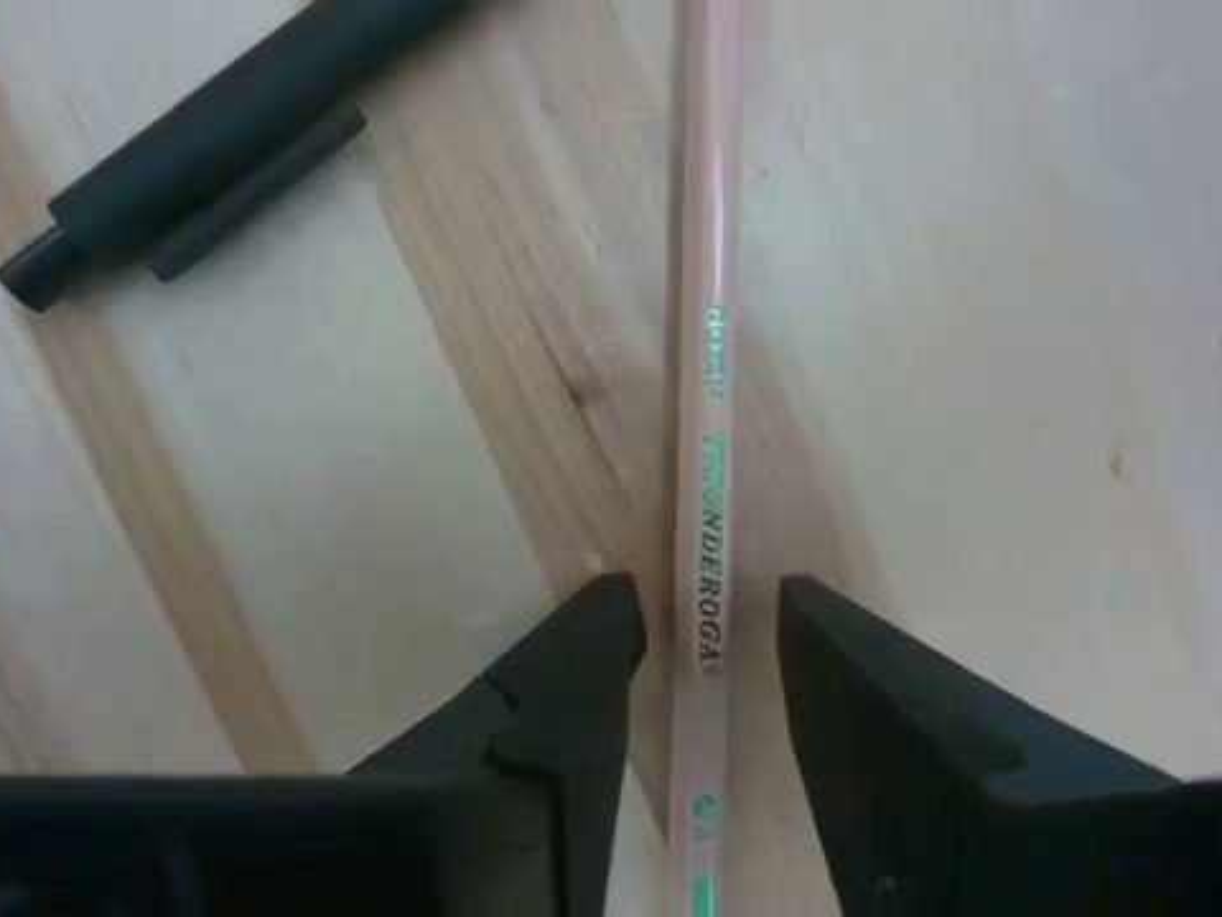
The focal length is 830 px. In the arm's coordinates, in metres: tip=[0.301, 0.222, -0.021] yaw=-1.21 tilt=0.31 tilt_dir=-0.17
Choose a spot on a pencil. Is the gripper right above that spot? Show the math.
Pencil: at (703, 485)
Where the gripper would land: (708, 604)
Offset right in the image: about -0.003 m
Offset up in the image: about 0.016 m
Image right, in the arm's axes = (cos(yaw), sin(yaw)) = (cos(-1.21), sin(-1.21)) = (0.353, -0.936)
Image up, in the arm's axes = (-sin(yaw), cos(yaw)) = (0.936, 0.353)
Move = offset right * image right + offset up * image up = -0.003 * (0.353, -0.936) + 0.016 * (0.936, 0.353) = (0.014, 0.008) m
New position = tip + move = (0.301, 0.222) + (0.014, 0.008) = (0.315, 0.230) m
Length of the move = sqrt(0.014^2 + 0.008^2) = 0.016 m
Lined up (within 0.02 m)? 0.016 < 0.02, so yes
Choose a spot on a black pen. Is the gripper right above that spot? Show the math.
Black pen: at (212, 141)
Where the gripper would land: (708, 604)
Offset right in the image: about -0.056 m
Offset up in the image: about 0.054 m
Image right, in the arm's axes = (cos(yaw), sin(yaw)) = (cos(-1.21), sin(-1.21)) = (0.353, -0.936)
Image up, in the arm's axes = (-sin(yaw), cos(yaw)) = (0.936, 0.353)
Move = offset right * image right + offset up * image up = -0.056 * (0.353, -0.936) + 0.054 * (0.936, 0.353) = (0.031, 0.071) m
New position = tip + move = (0.301, 0.222) + (0.031, 0.071) = (0.332, 0.293) m
Length of the move = sqrt(0.031^2 + 0.071^2) = 0.077 m
Lined up (within 0.02 m)? 0.077 >= 0.02, so no
